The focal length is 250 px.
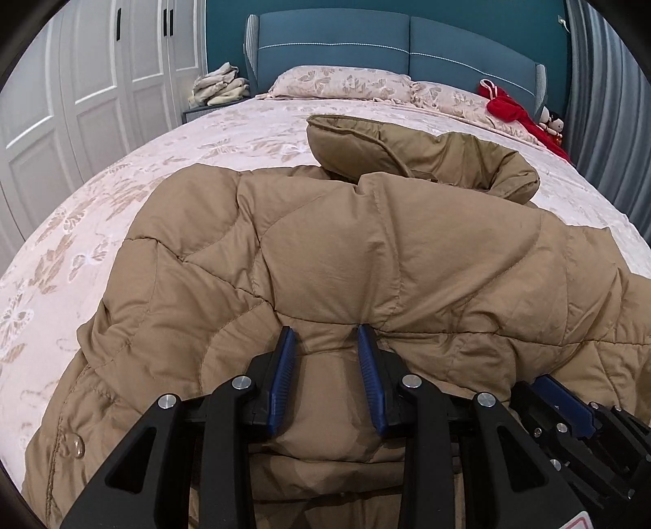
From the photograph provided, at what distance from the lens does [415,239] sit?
10.7 centimetres

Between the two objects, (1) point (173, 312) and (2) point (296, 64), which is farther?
(2) point (296, 64)

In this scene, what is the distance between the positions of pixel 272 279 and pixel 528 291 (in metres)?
0.12

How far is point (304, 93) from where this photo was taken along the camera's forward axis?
905mm

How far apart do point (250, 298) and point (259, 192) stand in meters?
0.06

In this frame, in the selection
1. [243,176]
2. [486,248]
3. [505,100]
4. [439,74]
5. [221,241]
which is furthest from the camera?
[439,74]

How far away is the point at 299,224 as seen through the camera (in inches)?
4.83

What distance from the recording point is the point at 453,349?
10.1 cm

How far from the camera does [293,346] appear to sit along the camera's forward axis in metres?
0.10

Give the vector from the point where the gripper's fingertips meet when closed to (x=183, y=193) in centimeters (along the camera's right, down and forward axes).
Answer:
(-9.5, -8.7, 1.1)

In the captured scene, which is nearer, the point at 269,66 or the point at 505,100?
the point at 505,100

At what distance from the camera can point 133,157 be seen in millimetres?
410

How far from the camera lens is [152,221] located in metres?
0.13

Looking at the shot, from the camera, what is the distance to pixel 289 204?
0.433 ft

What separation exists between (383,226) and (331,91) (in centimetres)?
110.8

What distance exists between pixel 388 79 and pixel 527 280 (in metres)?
1.21

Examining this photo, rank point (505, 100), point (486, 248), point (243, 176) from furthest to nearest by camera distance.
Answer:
point (505, 100), point (243, 176), point (486, 248)

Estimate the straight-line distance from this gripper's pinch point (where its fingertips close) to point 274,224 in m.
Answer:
0.07

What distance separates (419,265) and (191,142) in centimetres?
55.0

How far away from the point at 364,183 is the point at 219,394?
0.362 ft

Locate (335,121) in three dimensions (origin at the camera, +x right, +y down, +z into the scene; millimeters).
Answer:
(9, -157, 230)

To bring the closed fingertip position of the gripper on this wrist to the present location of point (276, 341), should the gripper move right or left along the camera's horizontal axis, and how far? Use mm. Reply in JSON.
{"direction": "left", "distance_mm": 23}

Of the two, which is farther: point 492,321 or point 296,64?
point 296,64

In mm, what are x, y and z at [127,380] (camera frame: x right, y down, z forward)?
(-88, 47, 77)

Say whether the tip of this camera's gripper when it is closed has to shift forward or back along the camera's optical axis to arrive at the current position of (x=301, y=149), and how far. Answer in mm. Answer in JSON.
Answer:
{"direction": "forward", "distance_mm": 231}

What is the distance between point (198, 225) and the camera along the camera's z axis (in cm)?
13.1

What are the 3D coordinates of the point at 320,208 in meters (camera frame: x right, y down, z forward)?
(-0.003, -0.031, 0.121)
